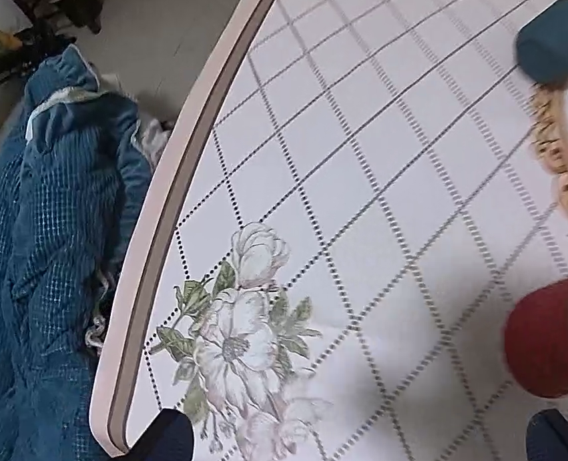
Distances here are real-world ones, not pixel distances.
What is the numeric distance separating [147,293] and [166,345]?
5.1 cm

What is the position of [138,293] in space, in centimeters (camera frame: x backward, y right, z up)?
(-35.1, -13.2, -5.2)

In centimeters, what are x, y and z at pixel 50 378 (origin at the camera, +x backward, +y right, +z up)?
(-74.9, -52.5, -29.1)

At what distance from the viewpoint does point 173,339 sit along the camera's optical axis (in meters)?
0.326

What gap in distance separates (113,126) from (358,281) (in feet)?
2.421

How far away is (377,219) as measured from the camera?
32.3cm

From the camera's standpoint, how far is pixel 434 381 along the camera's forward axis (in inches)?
10.43

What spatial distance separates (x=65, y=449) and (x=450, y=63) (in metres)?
0.959

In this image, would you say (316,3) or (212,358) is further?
(316,3)

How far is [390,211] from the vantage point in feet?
1.059

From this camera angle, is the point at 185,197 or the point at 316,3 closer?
the point at 185,197

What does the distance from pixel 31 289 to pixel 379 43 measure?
766 millimetres

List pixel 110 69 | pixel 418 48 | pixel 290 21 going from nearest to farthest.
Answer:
pixel 418 48
pixel 290 21
pixel 110 69

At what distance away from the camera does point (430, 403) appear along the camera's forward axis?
0.260m

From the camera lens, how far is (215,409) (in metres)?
0.295

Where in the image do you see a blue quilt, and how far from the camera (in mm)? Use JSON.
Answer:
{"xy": [22, 273], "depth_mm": 715}

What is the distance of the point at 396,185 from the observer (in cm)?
33.0

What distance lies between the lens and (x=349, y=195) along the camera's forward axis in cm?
33.7
